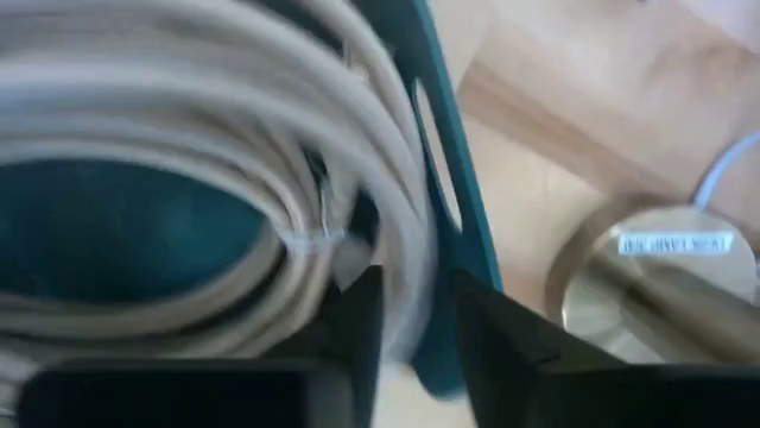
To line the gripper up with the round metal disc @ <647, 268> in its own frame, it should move 12.3 cm right and 3.6 cm down.
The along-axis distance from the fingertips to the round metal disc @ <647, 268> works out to 7.5 cm.
